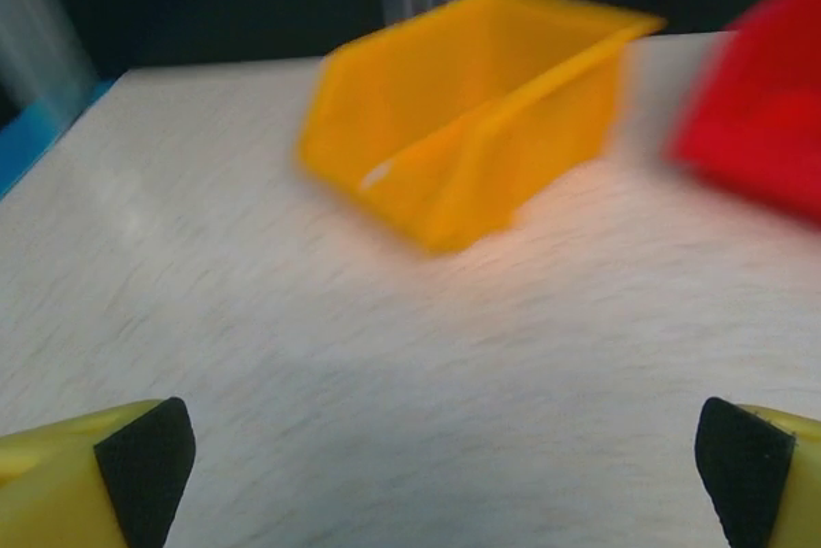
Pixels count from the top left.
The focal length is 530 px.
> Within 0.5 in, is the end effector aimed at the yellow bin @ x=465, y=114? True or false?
False
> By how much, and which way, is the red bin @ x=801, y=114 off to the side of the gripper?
9.7 in right
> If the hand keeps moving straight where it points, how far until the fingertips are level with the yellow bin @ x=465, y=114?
12.4 in
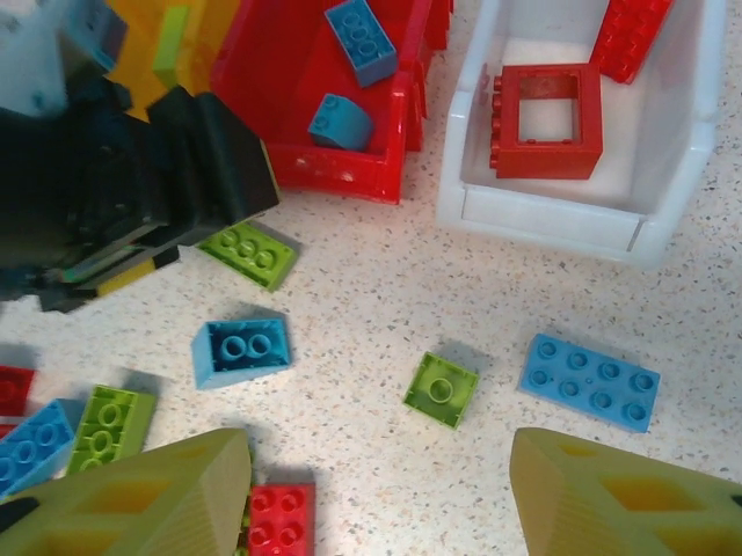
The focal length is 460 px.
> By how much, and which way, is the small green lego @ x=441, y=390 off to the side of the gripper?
1.4 in right
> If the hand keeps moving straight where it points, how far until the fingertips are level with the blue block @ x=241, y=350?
6.2 in
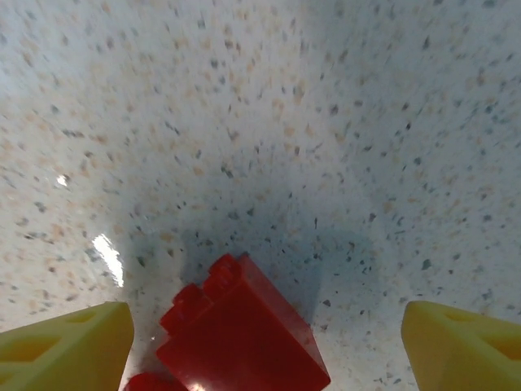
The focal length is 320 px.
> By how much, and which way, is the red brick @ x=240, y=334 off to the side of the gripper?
0.3 in left
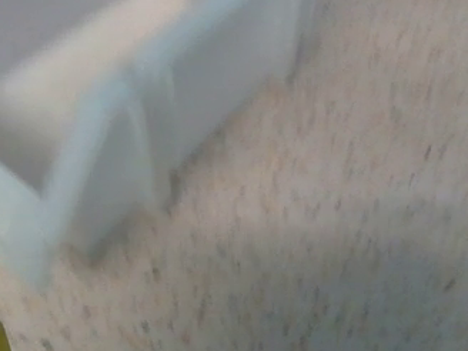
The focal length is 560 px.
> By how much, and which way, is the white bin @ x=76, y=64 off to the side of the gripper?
3.9 in left
